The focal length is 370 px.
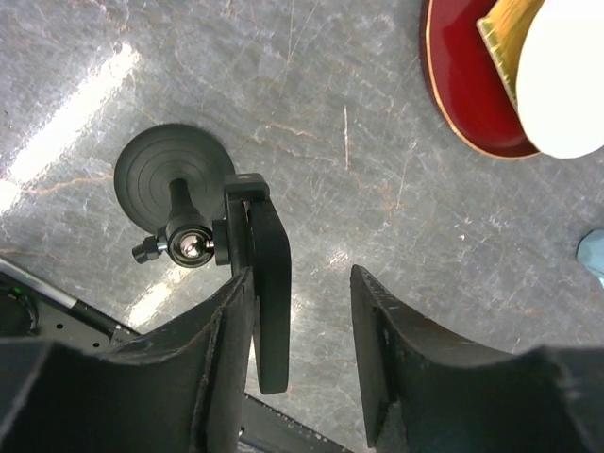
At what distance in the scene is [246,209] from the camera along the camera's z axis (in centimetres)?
19.3

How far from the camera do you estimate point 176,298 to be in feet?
1.328

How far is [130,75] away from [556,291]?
69.9 centimetres

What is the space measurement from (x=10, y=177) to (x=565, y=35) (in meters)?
0.578

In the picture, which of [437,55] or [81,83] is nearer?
[81,83]

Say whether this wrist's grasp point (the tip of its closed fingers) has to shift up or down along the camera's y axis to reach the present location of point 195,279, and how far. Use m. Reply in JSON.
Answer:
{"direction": "down", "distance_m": 0.038}

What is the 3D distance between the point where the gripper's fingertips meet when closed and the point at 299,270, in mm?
297

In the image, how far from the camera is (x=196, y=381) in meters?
0.065

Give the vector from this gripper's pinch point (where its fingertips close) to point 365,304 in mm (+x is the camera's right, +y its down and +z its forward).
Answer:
(18, 4, -42)

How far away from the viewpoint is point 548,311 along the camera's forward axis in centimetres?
63.9

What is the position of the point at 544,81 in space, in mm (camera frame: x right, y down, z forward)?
(271, -168, 419)

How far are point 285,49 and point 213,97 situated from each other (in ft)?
0.274

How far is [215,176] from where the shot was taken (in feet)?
1.181

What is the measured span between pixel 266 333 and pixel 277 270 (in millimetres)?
30

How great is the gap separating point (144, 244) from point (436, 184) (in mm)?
364

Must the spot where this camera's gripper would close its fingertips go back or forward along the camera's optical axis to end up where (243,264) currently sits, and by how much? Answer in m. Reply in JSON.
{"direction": "forward", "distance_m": 0.042}

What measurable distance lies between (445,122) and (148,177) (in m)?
0.331

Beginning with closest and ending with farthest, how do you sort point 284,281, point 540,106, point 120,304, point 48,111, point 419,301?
point 284,281
point 48,111
point 120,304
point 540,106
point 419,301

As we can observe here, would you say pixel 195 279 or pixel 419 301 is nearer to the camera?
pixel 195 279

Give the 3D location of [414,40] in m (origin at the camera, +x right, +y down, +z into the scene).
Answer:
(0.115, -0.202, 0.395)

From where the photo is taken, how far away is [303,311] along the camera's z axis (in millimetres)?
466

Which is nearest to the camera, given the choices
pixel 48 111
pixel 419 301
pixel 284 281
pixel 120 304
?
pixel 284 281

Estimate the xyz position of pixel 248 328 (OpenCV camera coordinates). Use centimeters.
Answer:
(-2.0, 3.4, 12.4)

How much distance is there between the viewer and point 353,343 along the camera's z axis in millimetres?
512

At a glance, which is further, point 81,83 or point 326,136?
point 326,136

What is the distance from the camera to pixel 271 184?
397mm

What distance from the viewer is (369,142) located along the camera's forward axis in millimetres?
418
